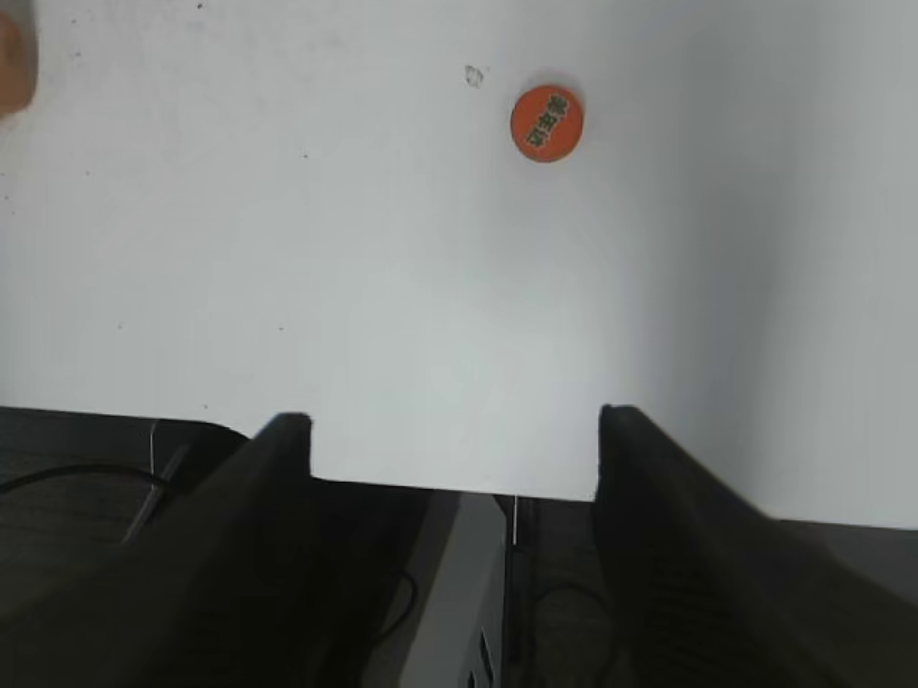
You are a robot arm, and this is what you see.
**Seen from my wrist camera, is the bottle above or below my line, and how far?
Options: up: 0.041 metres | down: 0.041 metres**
up: 0.041 metres

